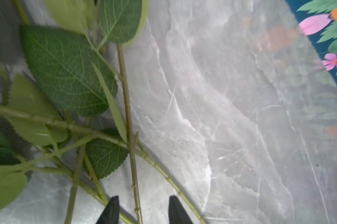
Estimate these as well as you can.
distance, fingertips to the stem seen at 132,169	3.1 centimeters
